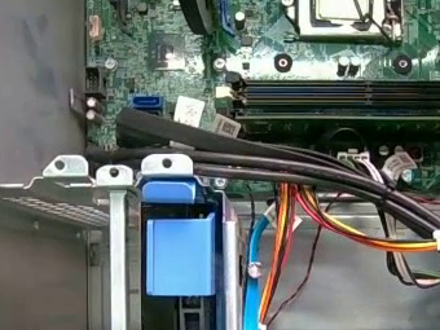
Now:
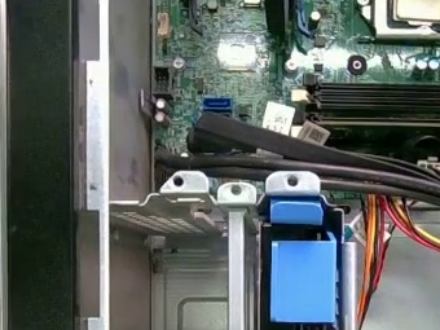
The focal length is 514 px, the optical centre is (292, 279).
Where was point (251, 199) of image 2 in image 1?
[128, 181]
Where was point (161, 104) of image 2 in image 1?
[91, 102]
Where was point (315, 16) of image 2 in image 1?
[239, 16]
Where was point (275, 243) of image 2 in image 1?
[150, 222]
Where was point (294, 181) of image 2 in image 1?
[168, 163]
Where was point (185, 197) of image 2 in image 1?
[73, 181]
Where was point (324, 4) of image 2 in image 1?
[250, 5]
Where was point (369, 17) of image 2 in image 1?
[293, 17]
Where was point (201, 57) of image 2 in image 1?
[132, 58]
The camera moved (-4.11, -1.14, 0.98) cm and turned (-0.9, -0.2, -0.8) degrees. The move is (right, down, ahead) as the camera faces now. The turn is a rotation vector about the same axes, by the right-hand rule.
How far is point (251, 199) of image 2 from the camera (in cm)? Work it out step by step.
Same point in image 1: (128, 181)
Lens distortion: small
With the camera's turn undone = (128, 181) rotated by (0.9, 0.2, 0.8) degrees = (131, 170)
Parallax in x = 131 - 251 = -120 px
Pixels from centre = 131 - 292 = -161 px
Depth = (focal length * move right - pixels from centre * move ahead) / parallax = (514 * (-4.11) - (-161) * 0.98) / (-120) = (-2112.54 - (-157.78)) / (-120) = -1954.76 / (-120) = 16.3 cm
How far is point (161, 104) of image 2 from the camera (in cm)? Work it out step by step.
Same point in image 1: (91, 102)
Lens distortion: small
With the camera's turn undone = (91, 102) rotated by (0.9, 0.2, 0.8) degrees = (95, 90)
Parallax in x = 95 - 161 = -66 px
Pixels from centre = 95 - 292 = -197 px
Depth = (focal length * move right - pixels from centre * move ahead) / parallax = (514 * (-4.11) - (-197) * 0.98) / (-66) = (-2112.54 - (-193.06)) / (-66) = -1919.48 / (-66) = 29.1 cm
